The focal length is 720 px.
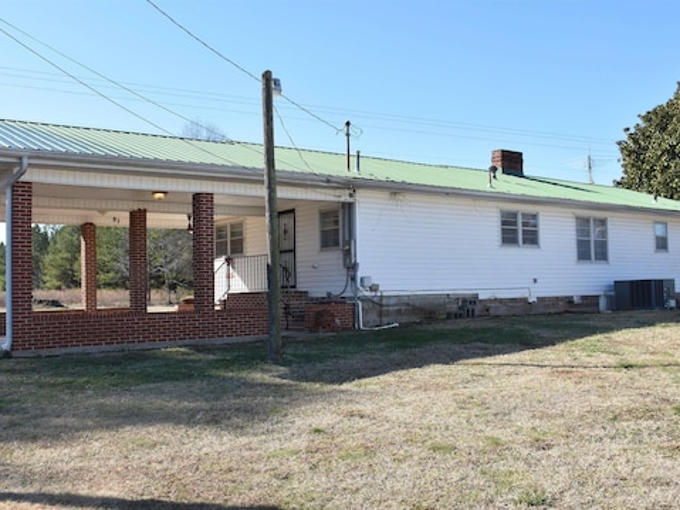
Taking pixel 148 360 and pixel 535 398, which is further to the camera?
pixel 148 360

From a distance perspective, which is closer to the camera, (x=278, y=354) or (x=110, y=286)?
(x=278, y=354)

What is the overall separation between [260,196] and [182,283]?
28165 millimetres

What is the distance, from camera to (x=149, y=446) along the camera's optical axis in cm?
570

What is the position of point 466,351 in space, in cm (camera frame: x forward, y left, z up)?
(1123, -196, -150)

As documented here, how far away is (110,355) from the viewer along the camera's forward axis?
1083 centimetres

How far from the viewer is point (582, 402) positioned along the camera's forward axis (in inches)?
276

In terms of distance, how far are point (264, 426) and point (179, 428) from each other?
2.44 feet

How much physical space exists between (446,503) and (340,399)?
3.28 meters

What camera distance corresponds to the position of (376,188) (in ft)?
50.3

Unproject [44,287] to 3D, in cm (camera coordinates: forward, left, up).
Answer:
(4879, 2006, -222)

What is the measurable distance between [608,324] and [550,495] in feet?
39.0

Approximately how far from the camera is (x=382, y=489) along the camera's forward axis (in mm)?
4518

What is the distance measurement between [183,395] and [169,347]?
411cm

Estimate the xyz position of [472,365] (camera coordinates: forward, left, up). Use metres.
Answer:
(9.76, -1.78, -1.50)

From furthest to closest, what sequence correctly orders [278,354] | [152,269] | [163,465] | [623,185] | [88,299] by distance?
1. [152,269]
2. [623,185]
3. [88,299]
4. [278,354]
5. [163,465]

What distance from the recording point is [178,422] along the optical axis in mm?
6515

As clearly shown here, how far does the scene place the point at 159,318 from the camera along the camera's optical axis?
12153 mm

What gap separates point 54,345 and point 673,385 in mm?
8628

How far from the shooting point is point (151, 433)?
6.11 meters

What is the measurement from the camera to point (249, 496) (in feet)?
14.6

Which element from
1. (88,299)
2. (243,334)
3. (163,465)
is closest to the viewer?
(163,465)

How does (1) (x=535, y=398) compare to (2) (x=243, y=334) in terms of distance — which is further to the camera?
(2) (x=243, y=334)
